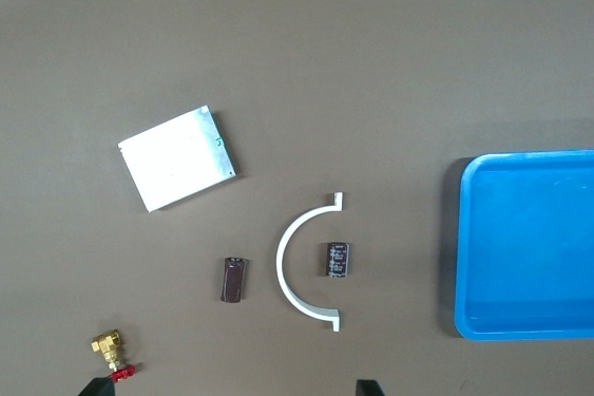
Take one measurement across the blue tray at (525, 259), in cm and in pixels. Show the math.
Real size ≈ 26.2 cm
Edges: (524, 153), (524, 339)
Size in the image = 339 − 153 = 186 px
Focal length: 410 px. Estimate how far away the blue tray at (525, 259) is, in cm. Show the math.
Depth = focal length × real size ÷ size in the image = 410 × 26.2 ÷ 186 = 57.8 cm
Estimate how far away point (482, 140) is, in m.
0.565
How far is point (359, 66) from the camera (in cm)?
55.2
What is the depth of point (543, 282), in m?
0.596
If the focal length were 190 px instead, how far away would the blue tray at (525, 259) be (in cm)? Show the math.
Depth = focal length × real size ÷ size in the image = 190 × 26.2 ÷ 186 = 26.8 cm
